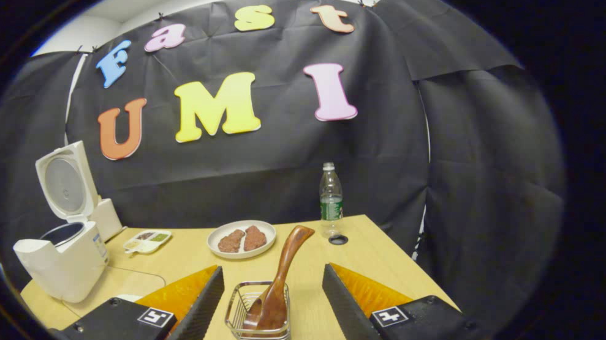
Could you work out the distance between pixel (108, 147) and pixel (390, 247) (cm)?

122.1 centimeters

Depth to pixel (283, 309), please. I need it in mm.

184 millimeters

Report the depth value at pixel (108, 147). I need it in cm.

58.8 centimeters

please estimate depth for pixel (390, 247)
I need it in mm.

445 millimeters

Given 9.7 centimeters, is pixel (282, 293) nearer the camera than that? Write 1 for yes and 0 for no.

0

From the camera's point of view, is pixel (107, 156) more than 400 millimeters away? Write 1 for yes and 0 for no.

1

